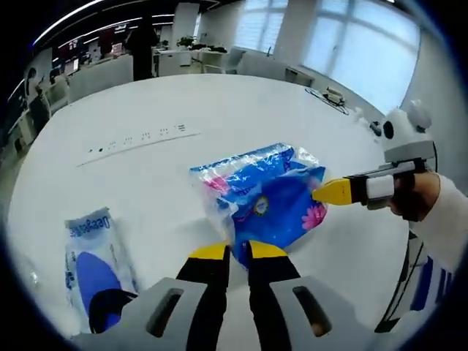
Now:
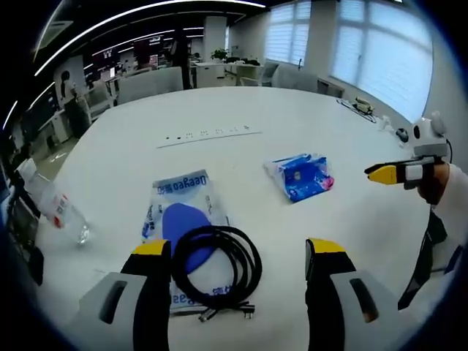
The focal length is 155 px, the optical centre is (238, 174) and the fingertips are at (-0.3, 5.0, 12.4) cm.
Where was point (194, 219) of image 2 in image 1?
[103, 274]
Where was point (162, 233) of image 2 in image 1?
[79, 288]
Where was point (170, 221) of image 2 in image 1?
[83, 274]
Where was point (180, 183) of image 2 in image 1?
[84, 226]
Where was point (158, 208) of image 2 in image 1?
[71, 256]
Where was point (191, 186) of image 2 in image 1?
[95, 229]
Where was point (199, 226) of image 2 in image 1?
[104, 289]
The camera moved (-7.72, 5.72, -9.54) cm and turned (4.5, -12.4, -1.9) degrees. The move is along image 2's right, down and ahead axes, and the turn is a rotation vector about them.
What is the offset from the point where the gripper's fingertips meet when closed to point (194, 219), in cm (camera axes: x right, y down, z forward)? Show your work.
Same point in image 1: (103, 274)
Lens distortion: too large to triangulate
Depth ≈ 21.6 cm
Right of the camera ≈ -6.4 cm
Down from the camera ≈ 6.6 cm
From the fingertips = (right, down, depth) - fingertips = (-6.4, 6.6, 21.6) - (-0.3, 5.0, 12.4) = (-6.1, 1.6, 9.2) cm
Would closing now pinch that exact spot? no
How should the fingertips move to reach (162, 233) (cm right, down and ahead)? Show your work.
Same point in image 1: (79, 288)
Lens distortion: too large to triangulate
Depth ≈ 19.3 cm
Right of the camera ≈ -10.9 cm
Down from the camera ≈ 8.6 cm
From the fingertips = (right, down, depth) - fingertips = (-10.9, 8.6, 19.3) - (-0.3, 5.0, 12.4) = (-10.6, 3.6, 6.9) cm
Would closing now pinch that exact spot? no
